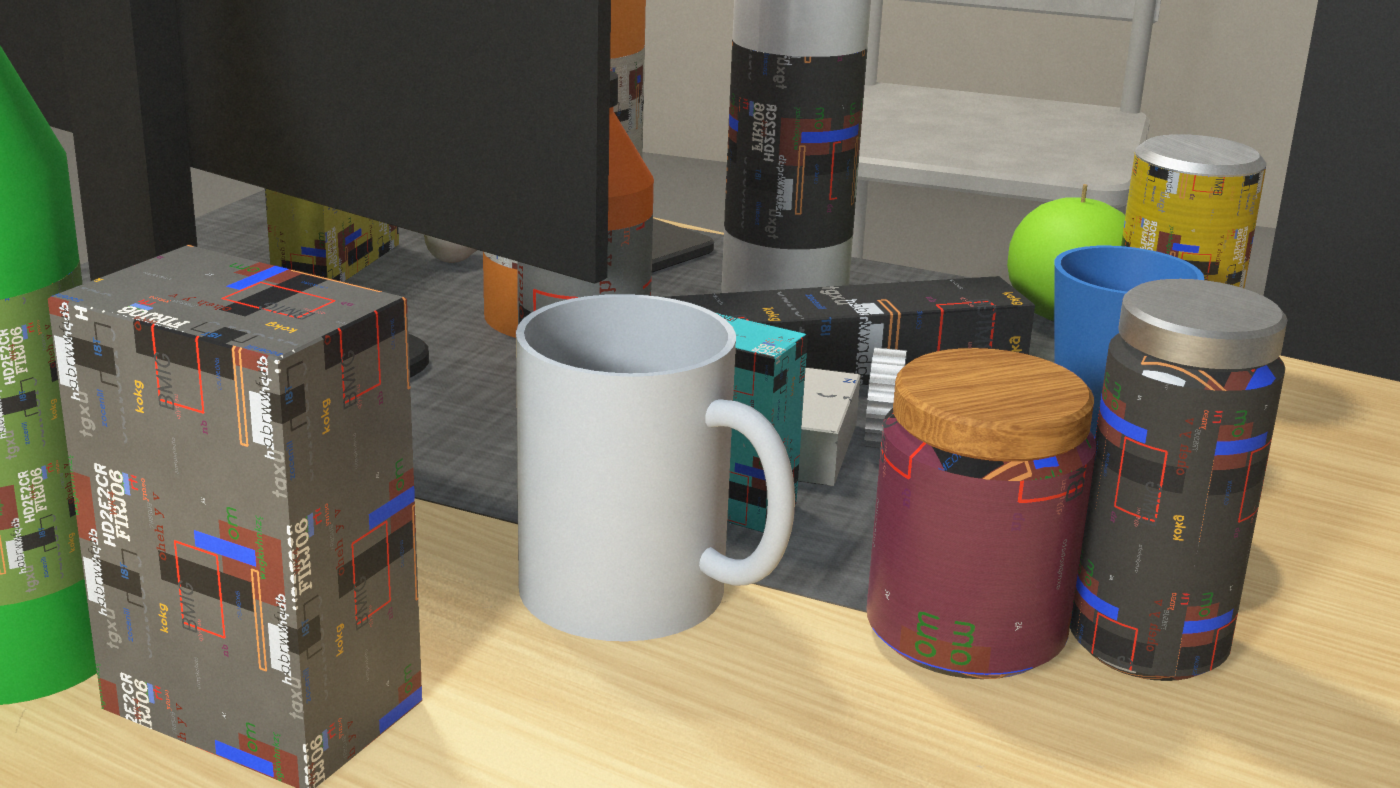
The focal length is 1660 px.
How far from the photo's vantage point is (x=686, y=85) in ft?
12.003

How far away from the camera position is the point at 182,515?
1.729 feet

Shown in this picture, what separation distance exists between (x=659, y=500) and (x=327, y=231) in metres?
0.414

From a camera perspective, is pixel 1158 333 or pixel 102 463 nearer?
pixel 102 463

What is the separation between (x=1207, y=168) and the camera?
0.832 meters

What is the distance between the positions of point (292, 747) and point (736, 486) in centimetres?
24.2

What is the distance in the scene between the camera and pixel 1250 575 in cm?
70.2

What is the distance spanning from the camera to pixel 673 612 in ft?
2.091

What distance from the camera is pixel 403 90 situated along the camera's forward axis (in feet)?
2.324

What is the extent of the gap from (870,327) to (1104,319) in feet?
0.432

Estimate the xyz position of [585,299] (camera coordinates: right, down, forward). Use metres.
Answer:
(-0.045, -0.038, 0.660)

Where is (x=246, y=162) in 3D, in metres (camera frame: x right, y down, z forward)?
(-0.214, -0.109, 0.784)

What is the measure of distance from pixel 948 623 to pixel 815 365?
0.270 m

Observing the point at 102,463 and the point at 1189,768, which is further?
the point at 1189,768

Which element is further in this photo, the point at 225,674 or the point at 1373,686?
the point at 1373,686

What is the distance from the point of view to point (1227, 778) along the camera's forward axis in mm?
572

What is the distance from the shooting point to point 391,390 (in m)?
0.536

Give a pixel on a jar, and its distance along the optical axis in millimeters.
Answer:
[1177, 476], 586 millimeters
